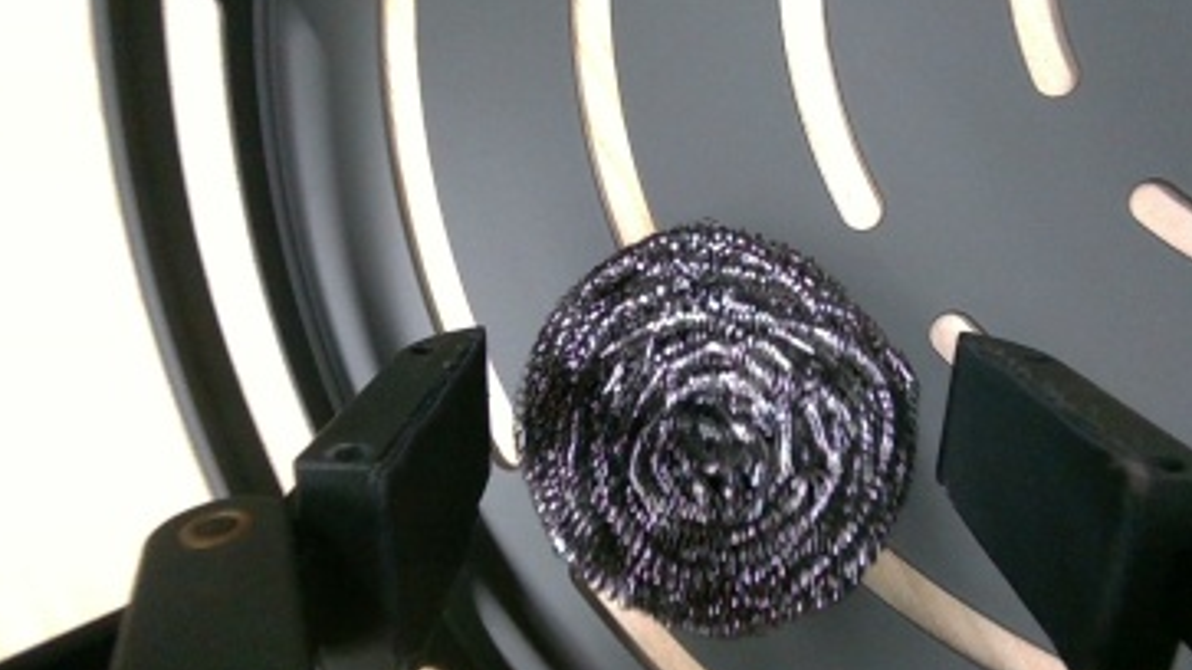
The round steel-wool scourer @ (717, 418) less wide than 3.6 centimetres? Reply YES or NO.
NO.
